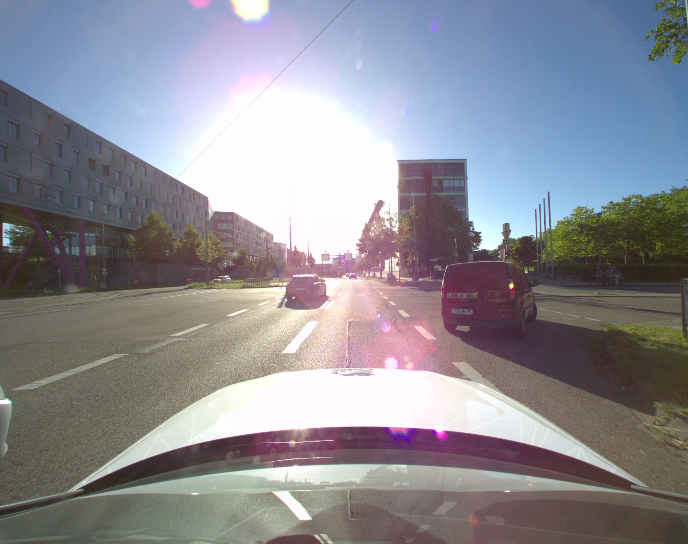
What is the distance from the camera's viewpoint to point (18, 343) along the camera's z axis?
5.96 meters

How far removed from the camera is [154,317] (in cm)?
941

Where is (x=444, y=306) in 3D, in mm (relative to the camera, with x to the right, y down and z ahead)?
(2278, 840, 6124)

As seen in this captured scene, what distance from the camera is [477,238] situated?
44918 mm

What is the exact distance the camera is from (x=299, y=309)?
35.2 ft

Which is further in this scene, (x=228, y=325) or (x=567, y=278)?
(x=567, y=278)

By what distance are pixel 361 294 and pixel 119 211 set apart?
6035cm

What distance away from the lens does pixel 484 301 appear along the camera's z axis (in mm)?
5567

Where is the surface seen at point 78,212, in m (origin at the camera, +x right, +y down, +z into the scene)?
(-46.18, -9.73, 44.06)

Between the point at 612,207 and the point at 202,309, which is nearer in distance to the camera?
the point at 202,309

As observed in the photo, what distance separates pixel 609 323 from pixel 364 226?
41975mm

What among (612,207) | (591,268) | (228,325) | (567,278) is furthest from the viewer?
(612,207)

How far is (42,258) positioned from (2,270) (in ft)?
48.9

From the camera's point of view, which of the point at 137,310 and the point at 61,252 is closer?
the point at 137,310

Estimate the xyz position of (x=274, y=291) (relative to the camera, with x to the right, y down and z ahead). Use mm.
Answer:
(-6376, 1768, 22117)

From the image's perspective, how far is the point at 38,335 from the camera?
21.8 feet

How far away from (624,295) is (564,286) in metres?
7.34

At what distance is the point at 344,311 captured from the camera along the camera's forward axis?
389 inches

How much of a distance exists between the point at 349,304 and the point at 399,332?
18.1ft

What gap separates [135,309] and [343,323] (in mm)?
10078

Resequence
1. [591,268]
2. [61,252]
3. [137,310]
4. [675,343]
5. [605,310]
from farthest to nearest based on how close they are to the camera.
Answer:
[61,252] → [591,268] → [137,310] → [605,310] → [675,343]

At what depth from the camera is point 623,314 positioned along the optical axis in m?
8.67

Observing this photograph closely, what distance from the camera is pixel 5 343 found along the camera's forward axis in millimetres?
5895
